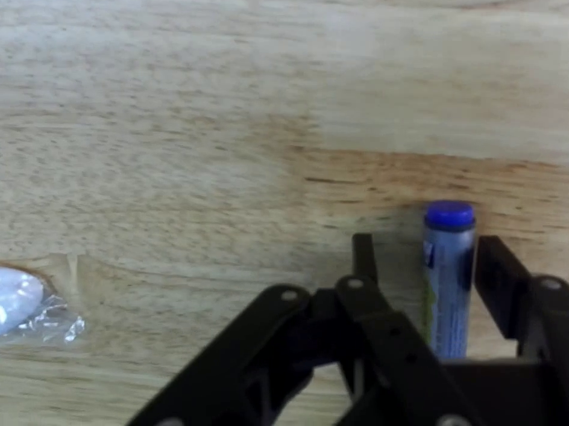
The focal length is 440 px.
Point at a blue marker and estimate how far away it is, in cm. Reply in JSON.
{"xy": [449, 220], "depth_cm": 15.8}
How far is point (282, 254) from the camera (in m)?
0.18
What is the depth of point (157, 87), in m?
0.16
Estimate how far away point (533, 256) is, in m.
0.17
